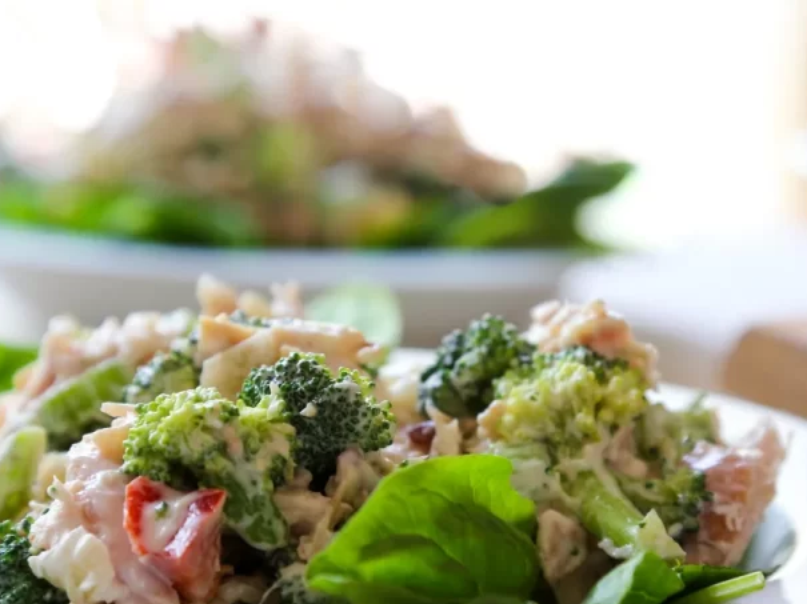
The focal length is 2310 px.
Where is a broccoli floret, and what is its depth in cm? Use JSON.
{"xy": [575, 432], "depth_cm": 47.8}
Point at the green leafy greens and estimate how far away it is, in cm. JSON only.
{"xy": [439, 554], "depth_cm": 44.2}
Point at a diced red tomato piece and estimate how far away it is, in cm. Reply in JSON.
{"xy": [178, 534], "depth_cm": 44.0}
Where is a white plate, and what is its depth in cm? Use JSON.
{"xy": [176, 271], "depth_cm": 77.9}
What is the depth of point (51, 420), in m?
0.51
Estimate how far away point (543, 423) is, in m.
0.47
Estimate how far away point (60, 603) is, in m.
0.46
